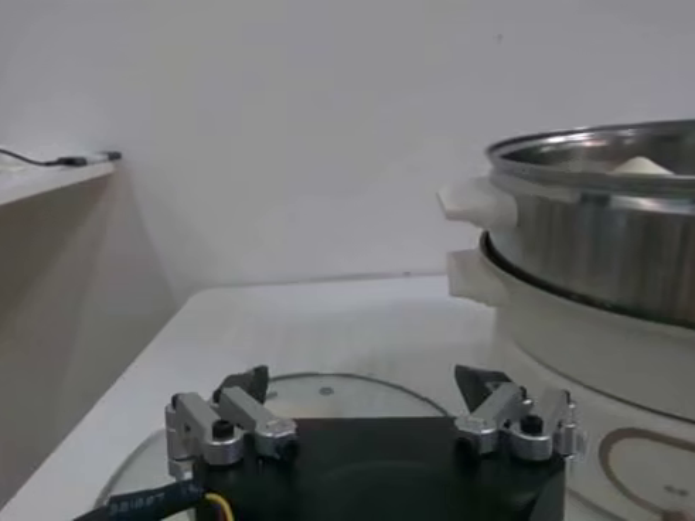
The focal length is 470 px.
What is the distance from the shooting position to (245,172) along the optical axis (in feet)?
2.25

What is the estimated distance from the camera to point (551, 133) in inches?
16.89

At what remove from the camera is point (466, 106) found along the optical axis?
25.45 inches

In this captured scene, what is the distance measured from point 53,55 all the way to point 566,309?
72.4 centimetres

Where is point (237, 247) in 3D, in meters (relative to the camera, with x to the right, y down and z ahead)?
(-0.173, -0.021, 0.724)

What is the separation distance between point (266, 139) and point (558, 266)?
1.629 feet

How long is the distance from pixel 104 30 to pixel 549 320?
26.28 inches

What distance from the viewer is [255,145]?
2.208 feet

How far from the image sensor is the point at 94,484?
0.36 m

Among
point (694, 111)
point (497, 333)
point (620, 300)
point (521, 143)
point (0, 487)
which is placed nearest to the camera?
point (620, 300)

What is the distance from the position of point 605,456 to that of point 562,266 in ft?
0.38

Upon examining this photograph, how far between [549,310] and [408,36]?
0.47 m

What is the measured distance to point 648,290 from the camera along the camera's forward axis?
235 millimetres

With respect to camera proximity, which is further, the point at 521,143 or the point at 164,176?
the point at 164,176

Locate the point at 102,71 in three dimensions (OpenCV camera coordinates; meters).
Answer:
(-0.344, -0.265, 0.645)

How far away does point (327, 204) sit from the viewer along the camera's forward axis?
0.70m

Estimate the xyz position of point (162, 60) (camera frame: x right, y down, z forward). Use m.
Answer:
(-0.256, -0.276, 0.638)

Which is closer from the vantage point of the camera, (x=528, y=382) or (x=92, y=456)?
(x=528, y=382)

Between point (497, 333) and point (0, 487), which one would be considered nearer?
point (497, 333)

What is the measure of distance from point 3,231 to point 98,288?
0.17 meters

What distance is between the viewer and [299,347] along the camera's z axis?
1.796 feet

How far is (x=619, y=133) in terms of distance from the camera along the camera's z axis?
1.433 ft

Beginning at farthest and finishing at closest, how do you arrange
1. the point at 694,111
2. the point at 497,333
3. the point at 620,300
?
the point at 694,111
the point at 497,333
the point at 620,300
